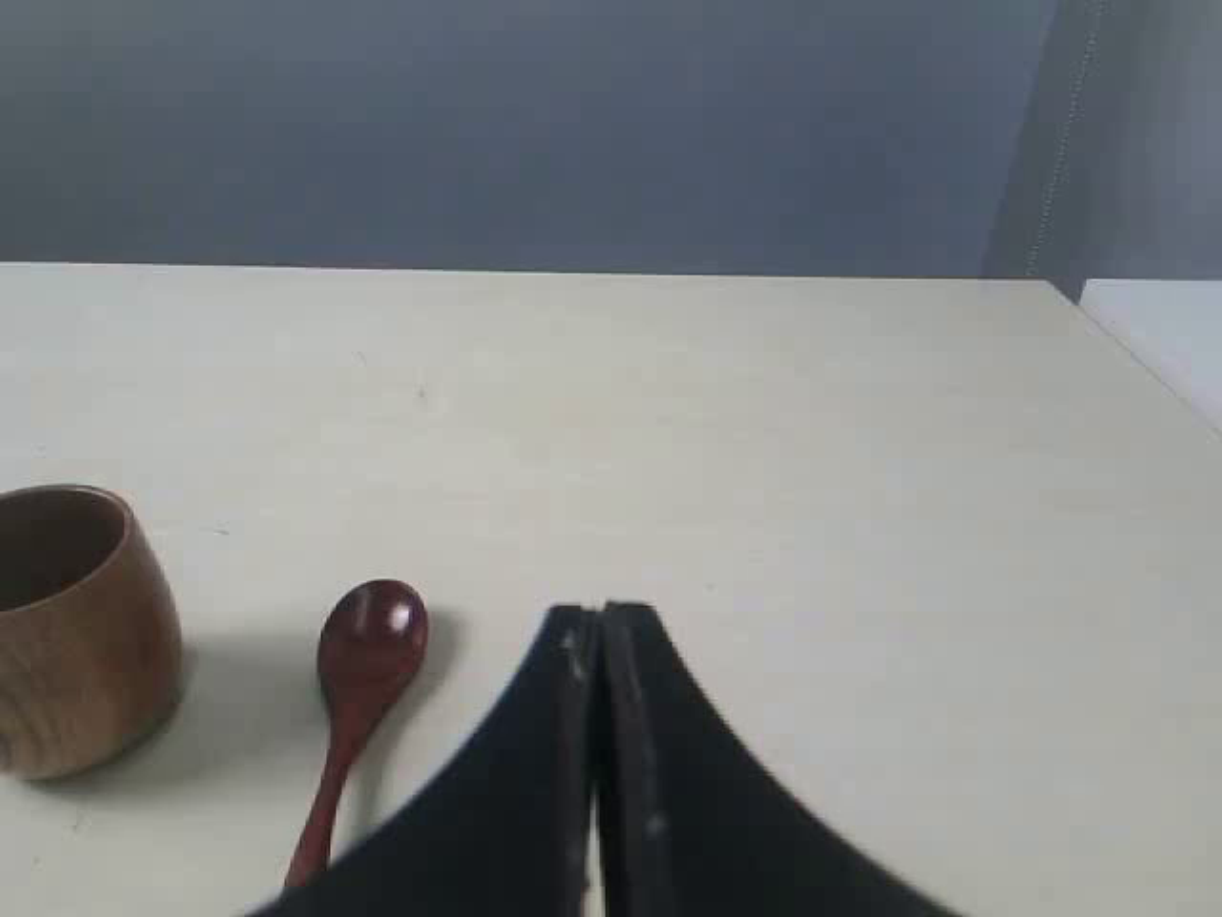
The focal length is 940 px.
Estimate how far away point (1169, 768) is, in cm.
33.4
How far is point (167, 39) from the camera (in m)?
0.81
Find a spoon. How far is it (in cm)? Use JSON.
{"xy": [375, 635], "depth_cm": 35.7}
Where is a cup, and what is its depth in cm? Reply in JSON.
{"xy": [90, 639], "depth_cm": 28.7}
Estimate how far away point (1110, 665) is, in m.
0.37
